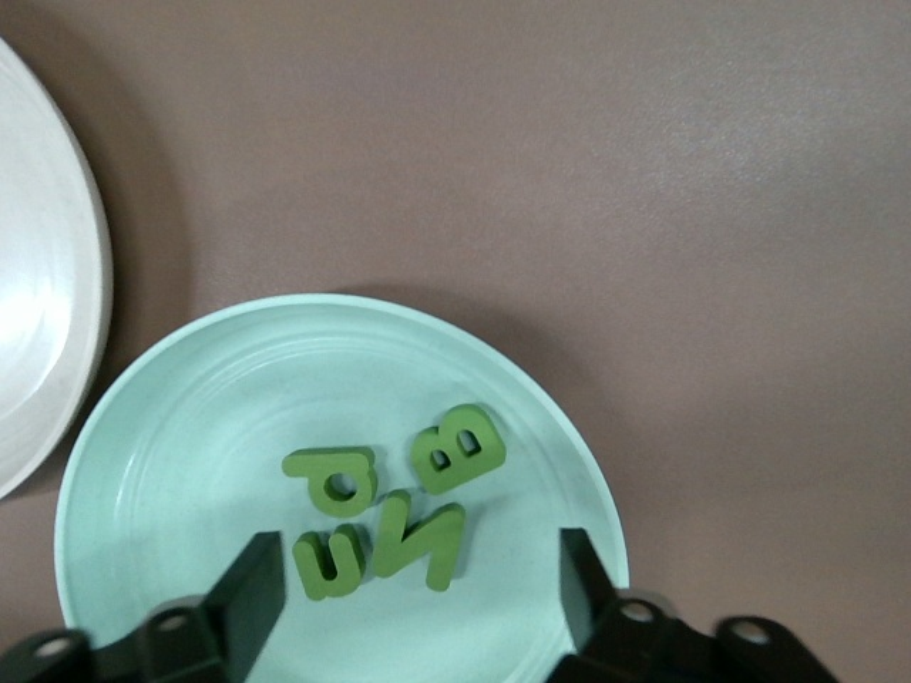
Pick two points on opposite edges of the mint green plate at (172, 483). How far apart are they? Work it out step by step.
Physical span ≈ 18.6 cm
Edge pixels: (63, 488), (607, 488)
Apparent span = 607 - 63 = 544 px
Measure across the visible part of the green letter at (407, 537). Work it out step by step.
Physical span ≈ 2.9 cm
Edge pixels: (379, 530), (458, 550)
Apparent span = √((458 - 379)² + (550 - 530)²) = 81 px
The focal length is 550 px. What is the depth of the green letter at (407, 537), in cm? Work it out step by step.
Depth = focal length · physical span / apparent span = 550 · 2.9 / 81 = 19.7 cm
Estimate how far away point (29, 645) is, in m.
0.10
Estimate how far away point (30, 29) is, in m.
0.20
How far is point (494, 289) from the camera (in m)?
0.20
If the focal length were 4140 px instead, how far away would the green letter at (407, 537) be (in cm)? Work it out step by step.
Depth = focal length · physical span / apparent span = 4140 · 2.9 / 81 = 148.2 cm
